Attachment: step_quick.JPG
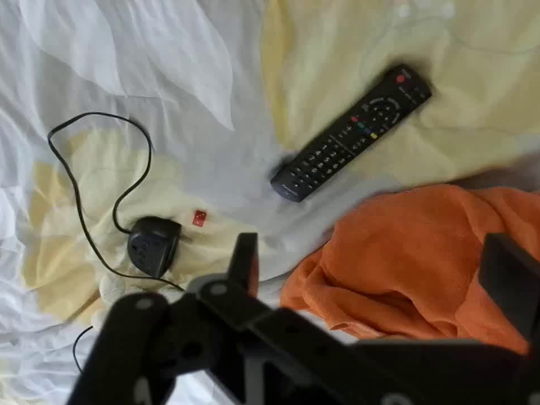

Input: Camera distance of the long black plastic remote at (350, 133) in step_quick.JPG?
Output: Approximately 45.7 cm
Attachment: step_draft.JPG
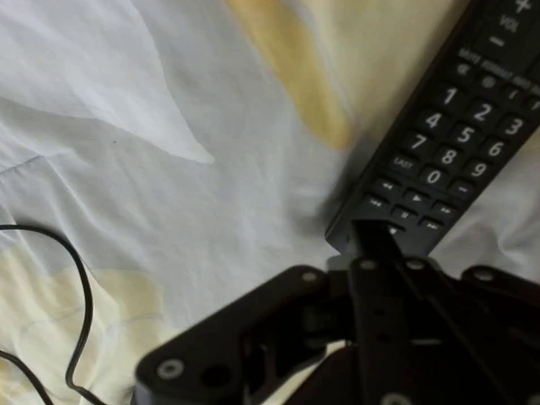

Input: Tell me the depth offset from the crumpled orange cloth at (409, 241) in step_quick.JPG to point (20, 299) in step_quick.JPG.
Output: Approximately 32.9 cm
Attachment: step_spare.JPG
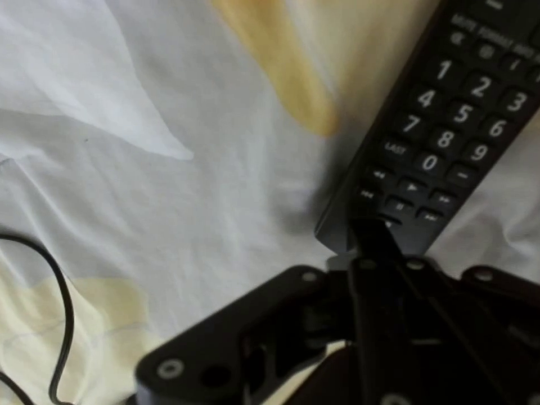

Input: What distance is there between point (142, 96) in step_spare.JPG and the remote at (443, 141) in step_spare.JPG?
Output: Approximately 12.7 cm
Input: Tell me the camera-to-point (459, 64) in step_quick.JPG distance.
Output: Approximately 40.5 cm
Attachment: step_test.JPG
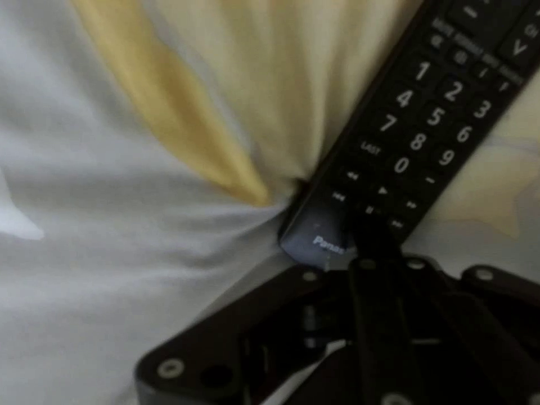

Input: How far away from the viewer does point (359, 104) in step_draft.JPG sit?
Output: Approximately 17.6 cm
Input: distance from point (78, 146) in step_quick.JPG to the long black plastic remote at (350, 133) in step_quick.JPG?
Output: Approximately 37.6 cm
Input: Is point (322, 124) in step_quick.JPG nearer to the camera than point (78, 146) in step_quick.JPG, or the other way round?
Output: Point (322, 124) in step_quick.JPG
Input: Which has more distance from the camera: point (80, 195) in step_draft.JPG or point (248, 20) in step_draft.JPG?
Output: Point (80, 195) in step_draft.JPG
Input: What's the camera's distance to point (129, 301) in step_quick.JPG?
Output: Approximately 10.8 cm
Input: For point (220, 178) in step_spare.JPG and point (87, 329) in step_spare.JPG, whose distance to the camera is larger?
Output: Point (87, 329) in step_spare.JPG
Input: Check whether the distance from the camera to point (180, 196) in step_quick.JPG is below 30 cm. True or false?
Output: False
